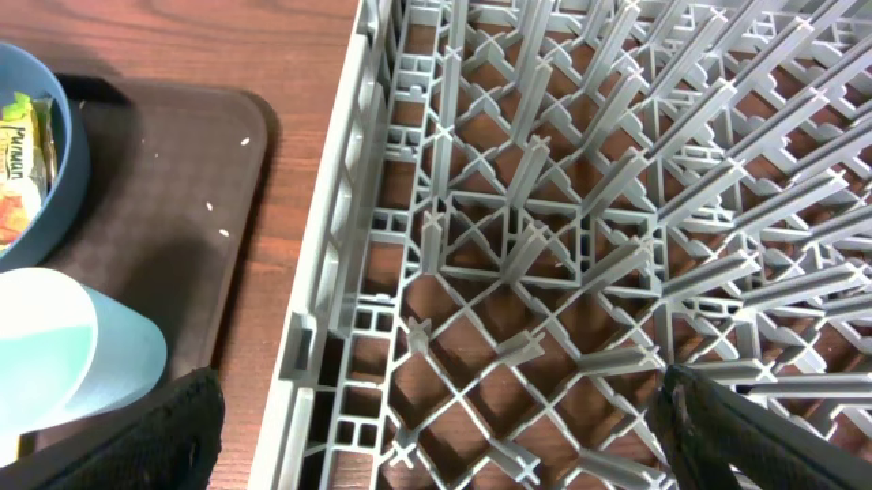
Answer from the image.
**Question:** Advance the TCP 0.3 metres along its approach direction: would it remain short of the light-blue cup at 74,324? True or false?
**Answer:** False

**Question:** Is the tool tip left of the light-blue cup at 74,324? True or false?
**Answer:** False

